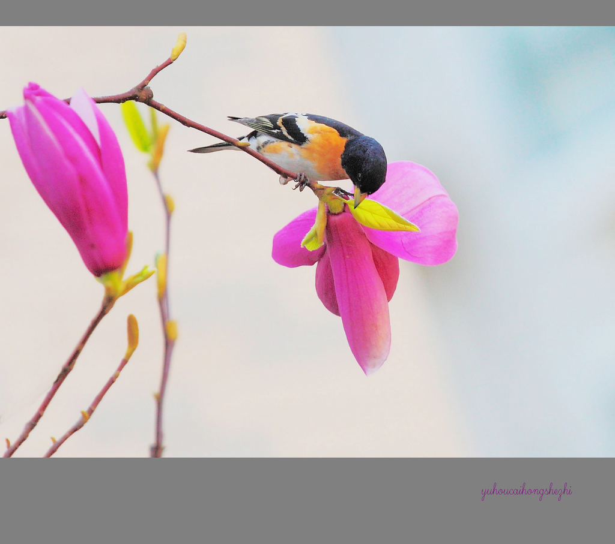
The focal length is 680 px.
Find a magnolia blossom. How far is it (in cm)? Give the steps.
Position in the image: (373, 255)
Edges: (331, 310), (434, 176)
Size in pixels = √((434 − 331)² + (310 − 176)²) = 169 px
True size ≈ 12.1 cm
Distance from the camera = focal length × true size / size in pixels = 680 × 12.1 / 169 = 48.7 cm
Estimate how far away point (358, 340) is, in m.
0.476
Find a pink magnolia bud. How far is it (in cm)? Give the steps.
Position in the image: (75, 171)
Edges: (33, 83), (118, 267)
Size in pixels = √((118 − 33)² + (267 − 83)²) = 203 px
True size ≈ 11.2 cm
Distance from the camera = focal length × true size / size in pixels = 680 × 11.2 / 203 = 37.5 cm
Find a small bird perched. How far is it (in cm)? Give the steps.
Position in the image: (315, 150)
Edges: (189, 150), (385, 168)
Size in pixels = √((385 − 189)² + (168 − 150)²) = 197 px
True size ≈ 15.2 cm
Distance from the camera = focal length × true size / size in pixels = 680 × 15.2 / 197 = 52.5 cm
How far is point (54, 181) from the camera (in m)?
0.374
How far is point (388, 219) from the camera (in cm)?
45.4
